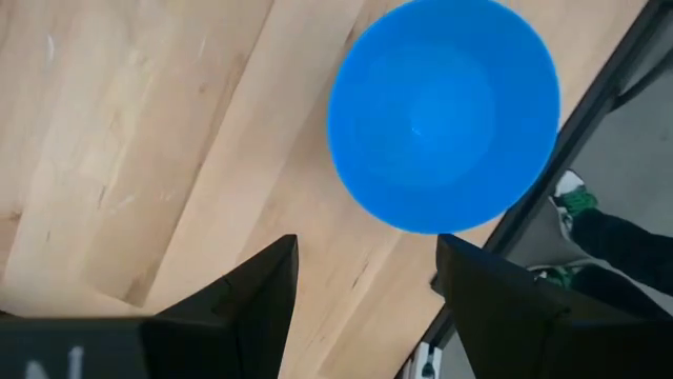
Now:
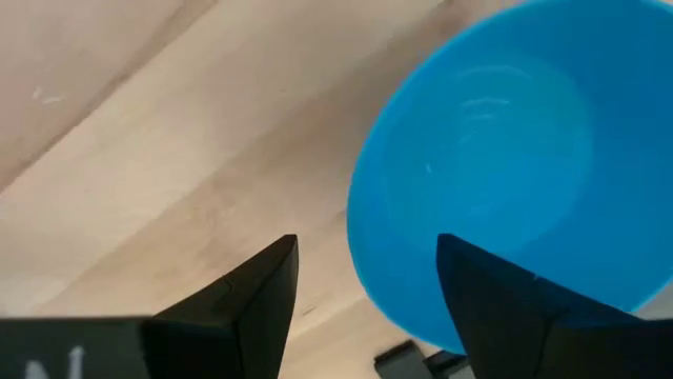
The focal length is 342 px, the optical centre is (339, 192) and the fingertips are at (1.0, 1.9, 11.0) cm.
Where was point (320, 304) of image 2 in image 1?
[370, 258]
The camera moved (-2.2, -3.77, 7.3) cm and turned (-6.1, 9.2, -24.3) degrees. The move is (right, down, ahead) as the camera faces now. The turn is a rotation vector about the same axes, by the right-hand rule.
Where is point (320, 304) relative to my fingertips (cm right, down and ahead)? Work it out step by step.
Same point in image 1: (370, 258)
Lens distortion: small
With the camera's turn undone = (370, 258) rotated by (6.1, -9.2, 24.3) degrees = (294, 217)
Parallax in y = 217 - 304 = -87 px
Pixels from centre = 217 - 192 = 25 px
Depth = (focal length * move down - pixels from centre * move ahead) / parallax = (342 * (-3.77) - 25 * 7.3) / (-87) = (-1289.34 - 182.5) / (-87) = -1471.84 / (-87) = 16.9 cm
Right of the camera = (x - centre x) * depth / focal length = (320 - 339) * 16.9 / 342 = -0.9 cm
Down from the camera = (y - centre y) * depth / focal length = (304 - 192) * 16.9 / 342 = 5.5 cm
From the fingertips = (right, down, depth) - fingertips = (-0.9, 5.5, 16.9) - (1.0, 1.9, 11.0) = (-1.9, 3.6, 5.9) cm
Between the fingers? no
